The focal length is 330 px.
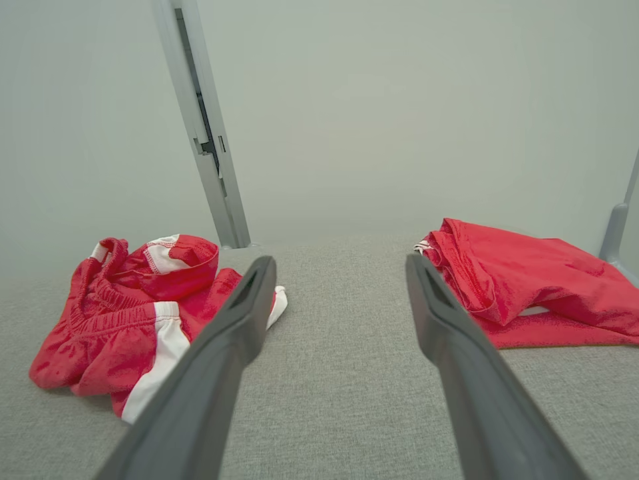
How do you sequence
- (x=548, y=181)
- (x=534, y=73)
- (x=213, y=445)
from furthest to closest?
(x=548, y=181) > (x=534, y=73) > (x=213, y=445)

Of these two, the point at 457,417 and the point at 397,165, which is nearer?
the point at 457,417

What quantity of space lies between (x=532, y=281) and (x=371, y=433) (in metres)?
0.19

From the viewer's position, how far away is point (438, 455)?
0.668 ft

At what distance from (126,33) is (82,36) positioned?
9.0cm

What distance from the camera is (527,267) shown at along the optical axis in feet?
1.07

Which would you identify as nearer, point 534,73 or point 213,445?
point 213,445

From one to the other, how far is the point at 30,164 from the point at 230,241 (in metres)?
0.47

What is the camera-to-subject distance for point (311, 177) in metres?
0.75

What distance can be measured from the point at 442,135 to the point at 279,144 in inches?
14.21

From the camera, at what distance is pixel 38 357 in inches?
11.22

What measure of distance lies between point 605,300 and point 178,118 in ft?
2.48

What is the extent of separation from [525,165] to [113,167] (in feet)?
3.09

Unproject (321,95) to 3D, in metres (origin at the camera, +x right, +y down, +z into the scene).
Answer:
(0.005, -0.299, 0.678)

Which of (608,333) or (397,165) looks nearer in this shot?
(608,333)

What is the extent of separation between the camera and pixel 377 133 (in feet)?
2.34

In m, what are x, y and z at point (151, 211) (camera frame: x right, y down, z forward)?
(-0.396, -0.069, 0.786)

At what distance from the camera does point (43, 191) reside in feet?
2.50

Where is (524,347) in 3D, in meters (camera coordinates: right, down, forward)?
(0.172, 0.090, 0.269)

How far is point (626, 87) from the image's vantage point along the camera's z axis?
0.68m

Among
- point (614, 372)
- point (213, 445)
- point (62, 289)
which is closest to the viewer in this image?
point (213, 445)

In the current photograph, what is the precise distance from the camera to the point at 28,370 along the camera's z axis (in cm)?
28.8

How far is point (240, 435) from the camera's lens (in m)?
0.23
